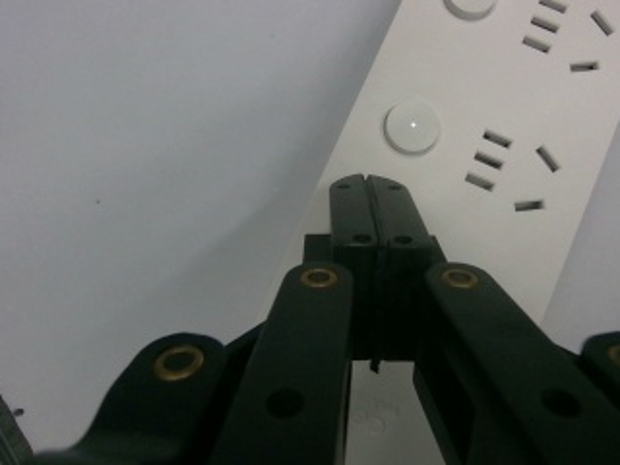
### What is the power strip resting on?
The power strip is resting on a plain, pale surface.

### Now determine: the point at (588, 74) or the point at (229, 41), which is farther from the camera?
The point at (229, 41) is further away.

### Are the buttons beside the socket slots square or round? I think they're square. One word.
Round

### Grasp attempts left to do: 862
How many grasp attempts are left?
There are 862 grasp attempts left.

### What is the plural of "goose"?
Geese

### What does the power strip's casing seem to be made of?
Hard plastic

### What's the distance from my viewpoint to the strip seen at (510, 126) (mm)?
Roughly 109mm.

